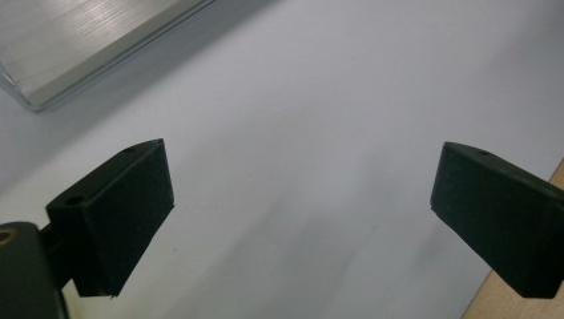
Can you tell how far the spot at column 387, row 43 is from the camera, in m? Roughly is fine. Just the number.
0.19
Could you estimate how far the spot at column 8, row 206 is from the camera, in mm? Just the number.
158
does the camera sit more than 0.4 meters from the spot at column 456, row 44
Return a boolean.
False
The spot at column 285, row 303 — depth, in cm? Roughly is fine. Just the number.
12
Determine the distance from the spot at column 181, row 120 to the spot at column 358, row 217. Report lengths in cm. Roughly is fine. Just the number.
12
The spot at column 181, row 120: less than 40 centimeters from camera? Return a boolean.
True
